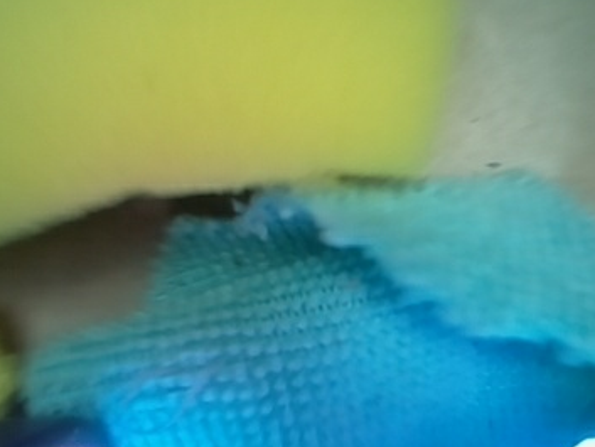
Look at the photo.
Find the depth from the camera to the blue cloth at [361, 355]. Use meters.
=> Approximately 0.078 m
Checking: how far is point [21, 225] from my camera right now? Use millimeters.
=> Approximately 82 mm
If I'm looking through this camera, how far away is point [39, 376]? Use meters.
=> Approximately 0.078 m
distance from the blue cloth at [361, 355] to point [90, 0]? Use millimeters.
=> Approximately 66 mm
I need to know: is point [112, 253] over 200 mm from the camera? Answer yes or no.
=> No
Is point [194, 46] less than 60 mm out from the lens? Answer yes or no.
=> No
